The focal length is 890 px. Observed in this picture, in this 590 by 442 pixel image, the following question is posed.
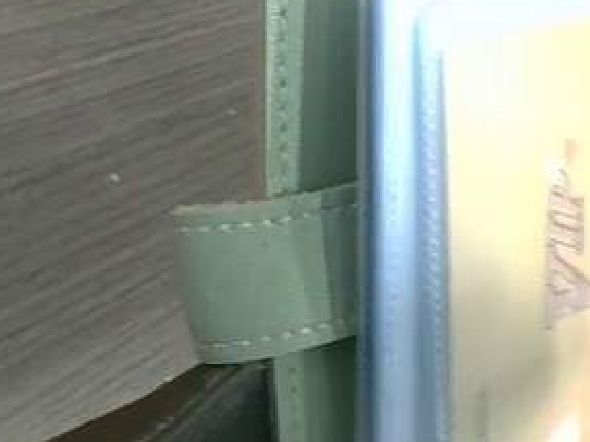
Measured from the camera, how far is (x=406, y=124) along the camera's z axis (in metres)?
0.113

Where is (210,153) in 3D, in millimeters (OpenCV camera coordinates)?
(-22, -19, 260)

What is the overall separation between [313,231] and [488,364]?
3.3cm

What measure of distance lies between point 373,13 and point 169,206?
0.148 m

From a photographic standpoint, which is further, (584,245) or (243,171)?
(243,171)

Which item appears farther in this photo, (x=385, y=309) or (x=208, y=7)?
(x=208, y=7)

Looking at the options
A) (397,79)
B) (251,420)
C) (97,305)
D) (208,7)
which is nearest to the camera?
(397,79)

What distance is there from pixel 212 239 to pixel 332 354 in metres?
0.023

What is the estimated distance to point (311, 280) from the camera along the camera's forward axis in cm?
12.0

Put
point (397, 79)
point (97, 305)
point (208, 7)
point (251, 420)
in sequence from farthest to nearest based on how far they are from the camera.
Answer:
point (208, 7) → point (97, 305) → point (251, 420) → point (397, 79)

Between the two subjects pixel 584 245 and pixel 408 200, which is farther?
pixel 584 245

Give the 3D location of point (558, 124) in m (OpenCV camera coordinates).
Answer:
(0.039, -0.014, 0.127)

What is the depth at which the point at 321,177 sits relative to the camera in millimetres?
121

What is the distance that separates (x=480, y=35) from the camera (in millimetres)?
115

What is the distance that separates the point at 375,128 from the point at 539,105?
0.028 meters

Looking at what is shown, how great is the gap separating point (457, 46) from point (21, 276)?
13.7cm

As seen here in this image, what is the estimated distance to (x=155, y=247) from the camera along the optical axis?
0.801ft

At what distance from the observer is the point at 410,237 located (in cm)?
11.7

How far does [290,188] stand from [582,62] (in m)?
0.048

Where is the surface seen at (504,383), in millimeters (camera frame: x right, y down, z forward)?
(31, 24, 130)

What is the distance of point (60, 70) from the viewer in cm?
23.3

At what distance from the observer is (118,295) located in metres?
0.235

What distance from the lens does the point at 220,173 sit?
26.2 centimetres
